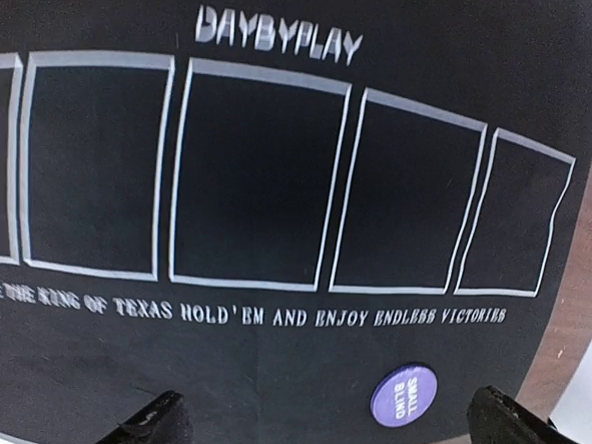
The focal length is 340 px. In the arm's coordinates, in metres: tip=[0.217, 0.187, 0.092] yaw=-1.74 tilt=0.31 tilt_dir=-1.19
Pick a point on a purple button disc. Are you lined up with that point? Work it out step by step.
Purple button disc: at (404, 395)
Going straight down, the gripper lands at: (287, 307)
Gap right in the picture ≈ 0.071 m
Gap up in the picture ≈ -0.077 m
Picture right, in the arm's axes = (cos(yaw), sin(yaw)) = (cos(-1.74), sin(-1.74)) = (-0.168, -0.986)
Picture up, in the arm's axes = (-sin(yaw), cos(yaw)) = (0.986, -0.168)
Move = gap right * picture right + gap up * picture up = 0.071 * (-0.168, -0.986) + (-0.077) * (0.986, -0.168) = (-0.088, -0.057) m
Target = tip + move = (0.217, 0.187) + (-0.088, -0.057) = (0.129, 0.130) m
Distance to move = sqrt((-0.088)^2 + (-0.057)^2) = 0.105 m
Lined up (within 0.02 m)? 0.105 >= 0.02, so no
